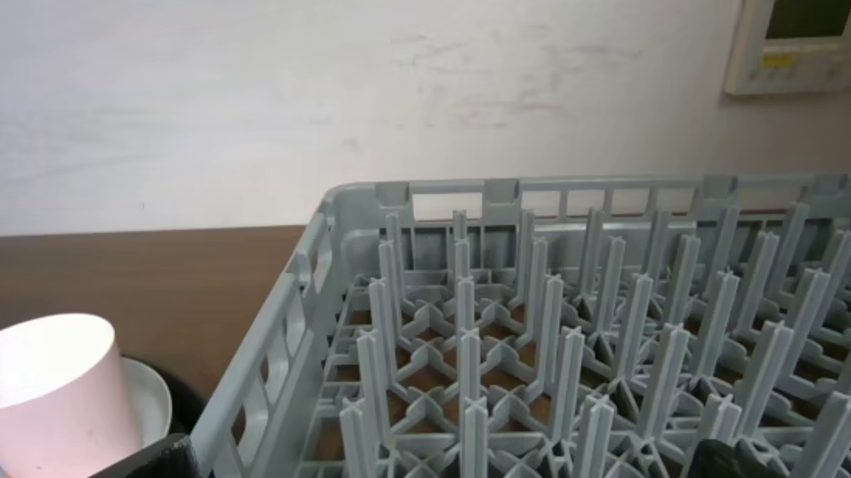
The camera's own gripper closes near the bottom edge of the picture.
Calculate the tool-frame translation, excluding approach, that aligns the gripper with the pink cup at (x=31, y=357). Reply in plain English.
Move the gripper 9.1 in to the left and 3.4 in down.
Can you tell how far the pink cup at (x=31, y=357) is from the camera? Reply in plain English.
11.1 in.
